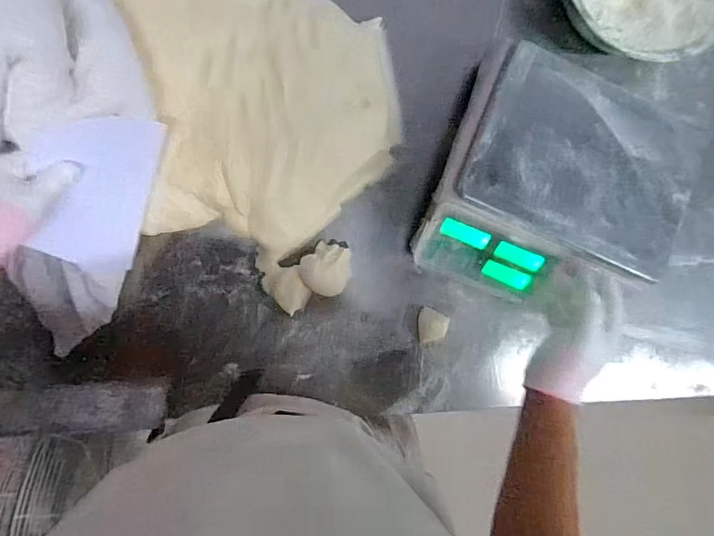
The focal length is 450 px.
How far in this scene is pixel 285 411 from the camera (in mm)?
457

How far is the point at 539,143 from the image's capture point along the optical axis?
567 mm

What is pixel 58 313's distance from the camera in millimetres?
581

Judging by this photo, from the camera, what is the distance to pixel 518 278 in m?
0.623

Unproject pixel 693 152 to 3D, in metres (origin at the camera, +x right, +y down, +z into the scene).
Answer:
(0.468, -0.161, 0.607)

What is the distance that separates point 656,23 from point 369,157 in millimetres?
487

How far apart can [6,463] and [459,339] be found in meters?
0.615

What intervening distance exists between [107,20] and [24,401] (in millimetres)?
478

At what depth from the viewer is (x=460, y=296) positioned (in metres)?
0.667

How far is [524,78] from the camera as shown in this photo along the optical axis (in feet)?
1.872

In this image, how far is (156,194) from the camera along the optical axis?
577mm

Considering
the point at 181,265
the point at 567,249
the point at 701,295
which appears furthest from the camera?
the point at 701,295

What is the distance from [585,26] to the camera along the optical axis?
24.91 inches

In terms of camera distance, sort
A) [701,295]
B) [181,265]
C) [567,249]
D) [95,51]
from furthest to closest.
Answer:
[701,295]
[181,265]
[567,249]
[95,51]

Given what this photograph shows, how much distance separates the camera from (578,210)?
57.5 centimetres

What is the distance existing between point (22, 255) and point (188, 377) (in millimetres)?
252

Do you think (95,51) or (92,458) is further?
(92,458)

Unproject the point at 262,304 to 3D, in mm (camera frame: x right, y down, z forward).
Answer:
(-134, 51, 640)

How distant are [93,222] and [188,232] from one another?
0.396 feet

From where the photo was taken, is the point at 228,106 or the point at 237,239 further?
the point at 237,239

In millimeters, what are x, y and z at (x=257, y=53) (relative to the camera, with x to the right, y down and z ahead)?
(-130, -279, 571)

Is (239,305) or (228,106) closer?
(228,106)

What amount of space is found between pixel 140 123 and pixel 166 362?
320 mm
